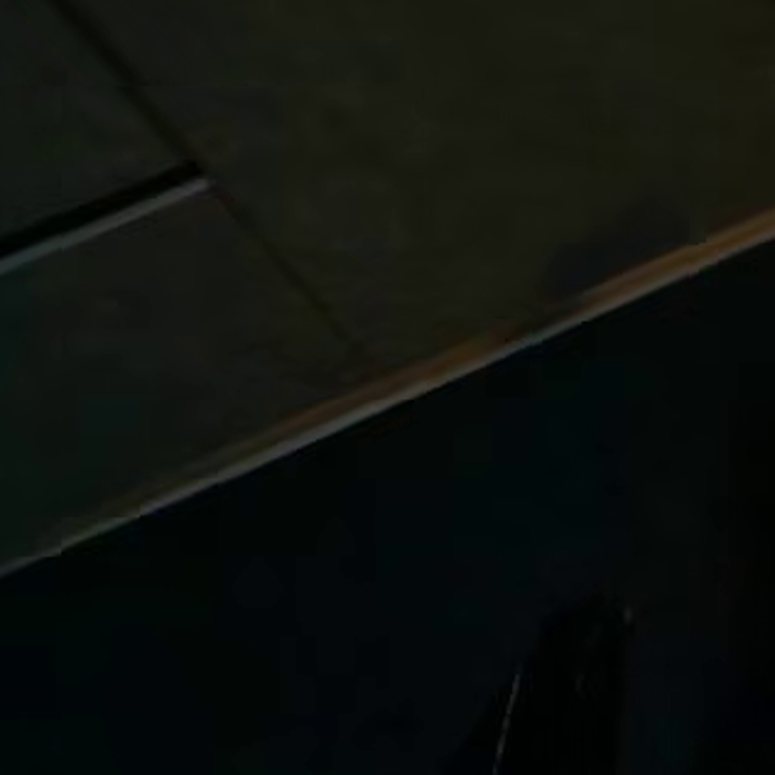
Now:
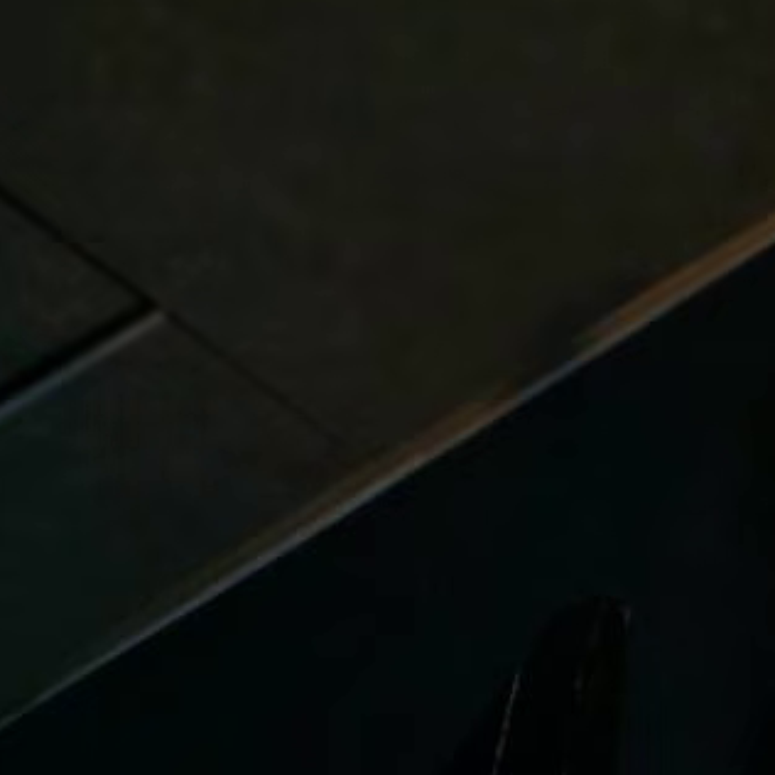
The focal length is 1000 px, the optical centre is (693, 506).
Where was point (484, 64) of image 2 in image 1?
out of view
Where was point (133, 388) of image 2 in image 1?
[161, 258]
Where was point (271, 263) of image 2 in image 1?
[326, 148]
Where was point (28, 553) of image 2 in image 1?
[19, 417]
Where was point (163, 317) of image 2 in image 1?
[207, 186]
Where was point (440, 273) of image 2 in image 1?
[489, 190]
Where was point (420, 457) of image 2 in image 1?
[427, 383]
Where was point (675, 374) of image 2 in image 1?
[695, 337]
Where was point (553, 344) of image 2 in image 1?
[581, 286]
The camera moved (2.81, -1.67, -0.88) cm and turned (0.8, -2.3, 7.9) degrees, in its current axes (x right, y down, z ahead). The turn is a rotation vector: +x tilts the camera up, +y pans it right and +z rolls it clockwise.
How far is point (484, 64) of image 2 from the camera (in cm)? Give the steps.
Same point in image 1: out of view, so can't triangulate
Estimated depth ≈ 39.9 cm
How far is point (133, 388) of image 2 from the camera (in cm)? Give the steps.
Same point in image 1: (161, 258)
Lens distortion: small
Without the rotation = (161, 258) rotated by (-0.8, 2.3, -7.9) degrees = (186, 349)
Parallax in x = 186 - 133 = 53 px
Pixels from centre = 186 - 693 = -507 px
Depth = (focal length × move right - pixels from centre × move ahead) / parallax = (1000 × 2.81 - (-507) × (-0.88)) / 53 = (2810 - 446.16) / 53 = 2363.84 / 53 = 44.6 cm
